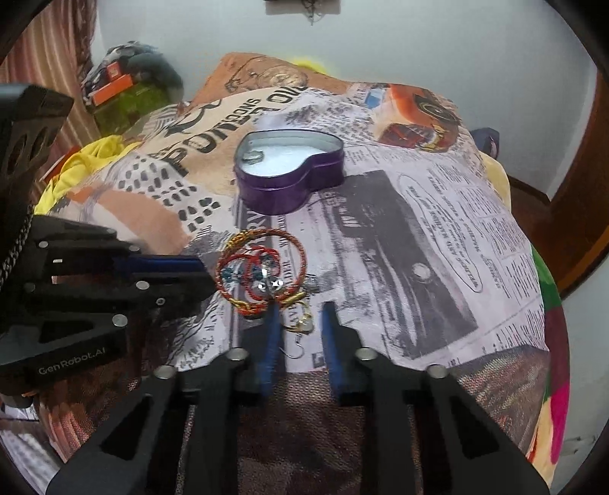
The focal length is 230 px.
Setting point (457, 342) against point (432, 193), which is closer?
point (457, 342)

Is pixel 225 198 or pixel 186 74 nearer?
pixel 225 198

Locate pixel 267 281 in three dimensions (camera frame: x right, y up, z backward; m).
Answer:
(-0.017, -0.018, -0.139)

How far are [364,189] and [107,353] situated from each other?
0.209 meters

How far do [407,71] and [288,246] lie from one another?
1.401 m

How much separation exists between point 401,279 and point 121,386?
6.75 inches

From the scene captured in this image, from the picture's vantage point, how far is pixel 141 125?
849 mm

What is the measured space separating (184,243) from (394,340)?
0.154m

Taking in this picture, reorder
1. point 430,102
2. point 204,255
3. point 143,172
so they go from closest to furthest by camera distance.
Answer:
point 204,255 → point 143,172 → point 430,102

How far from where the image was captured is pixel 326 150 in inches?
8.21

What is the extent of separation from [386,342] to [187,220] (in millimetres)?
169

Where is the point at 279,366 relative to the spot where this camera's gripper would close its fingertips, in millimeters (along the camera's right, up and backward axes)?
(-9, -19, 24)

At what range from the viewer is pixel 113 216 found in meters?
0.142

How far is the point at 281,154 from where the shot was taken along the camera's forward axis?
0.687ft

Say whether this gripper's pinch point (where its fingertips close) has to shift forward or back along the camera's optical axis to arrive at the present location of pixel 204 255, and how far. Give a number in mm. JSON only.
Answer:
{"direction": "forward", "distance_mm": 26}

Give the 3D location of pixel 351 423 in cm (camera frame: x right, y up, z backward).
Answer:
(2.4, -7.8, -8.3)

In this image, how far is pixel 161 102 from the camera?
1.253 m

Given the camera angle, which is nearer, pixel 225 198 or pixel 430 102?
pixel 225 198

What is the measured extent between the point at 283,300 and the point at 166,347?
7.2 cm

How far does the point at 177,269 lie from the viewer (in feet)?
0.426

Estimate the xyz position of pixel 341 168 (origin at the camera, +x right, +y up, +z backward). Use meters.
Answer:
(0.039, 0.072, -0.195)

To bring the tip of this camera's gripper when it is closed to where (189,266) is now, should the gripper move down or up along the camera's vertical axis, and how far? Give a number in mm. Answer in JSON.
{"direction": "up", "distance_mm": 27}

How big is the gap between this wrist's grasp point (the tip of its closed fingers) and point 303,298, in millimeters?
11

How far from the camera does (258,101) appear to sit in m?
0.318

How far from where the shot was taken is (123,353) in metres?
0.069

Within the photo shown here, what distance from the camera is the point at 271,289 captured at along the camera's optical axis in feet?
0.442

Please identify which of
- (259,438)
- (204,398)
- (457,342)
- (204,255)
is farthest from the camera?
(204,255)
